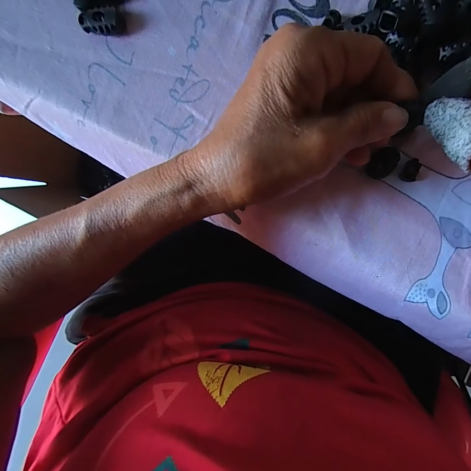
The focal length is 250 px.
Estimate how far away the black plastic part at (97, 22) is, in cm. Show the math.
Endpoints: (78, 20), (117, 20)
Real span ≈ 2.8 cm
Span in the image = 117 - 78 = 39 px
Depth = focal length * real span / span in the image = 250 * 2.8 / 39 = 17.9 cm
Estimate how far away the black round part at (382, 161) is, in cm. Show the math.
Endpoints: (392, 146), (373, 179)
Real span ≈ 2.6 cm
Span in the image = sqrt((392 - 373)^2 + (179 - 146)^2) = 38 px
Depth = focal length * real span / span in the image = 250 * 2.6 / 38 = 17.1 cm
